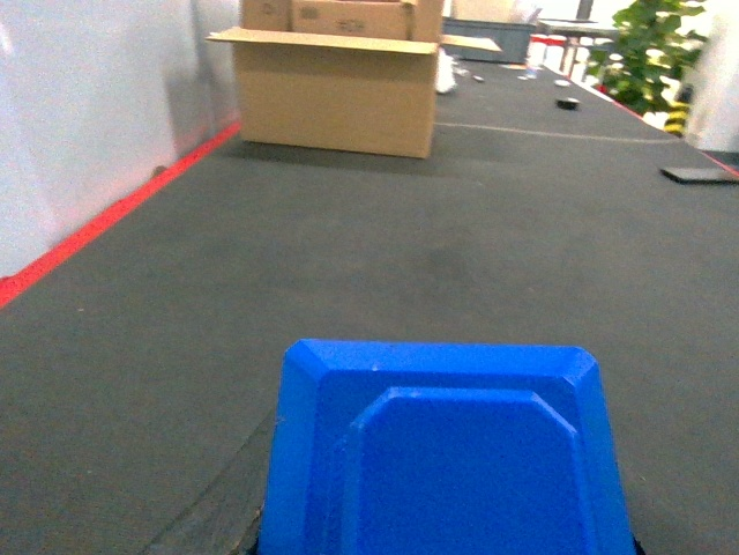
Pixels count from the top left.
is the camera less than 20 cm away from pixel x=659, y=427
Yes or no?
No.
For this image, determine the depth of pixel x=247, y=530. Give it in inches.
Approx. 2.4 in.
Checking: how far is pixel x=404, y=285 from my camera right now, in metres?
Approx. 0.647 m.
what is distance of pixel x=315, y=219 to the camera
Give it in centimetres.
Approx. 81.6 cm.
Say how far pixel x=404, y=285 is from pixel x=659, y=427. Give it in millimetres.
Approx. 339 mm.
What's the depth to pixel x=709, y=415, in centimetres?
Approx. 47.2 cm.
